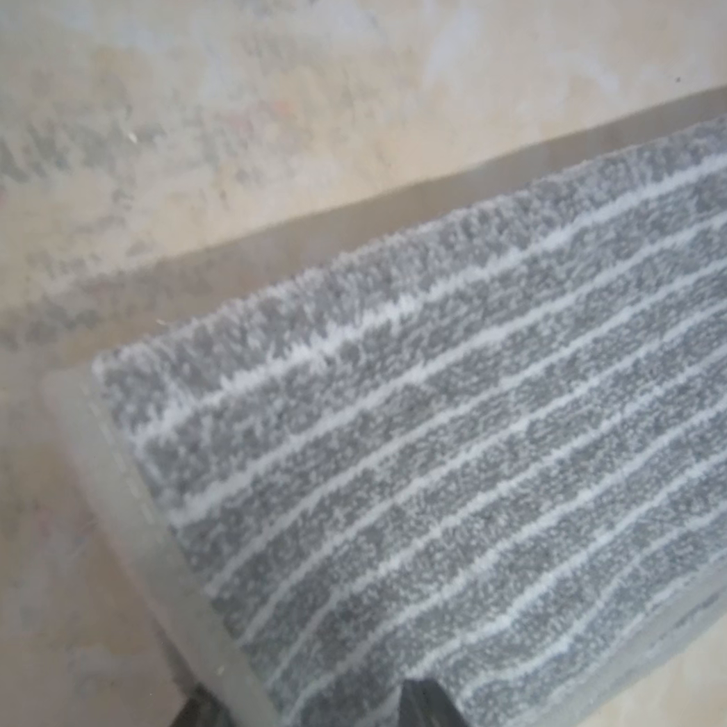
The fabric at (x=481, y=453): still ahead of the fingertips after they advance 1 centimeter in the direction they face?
yes

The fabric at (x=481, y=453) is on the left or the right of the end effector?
right

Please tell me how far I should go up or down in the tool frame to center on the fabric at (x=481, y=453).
3.3 cm up

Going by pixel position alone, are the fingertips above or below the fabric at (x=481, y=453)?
below

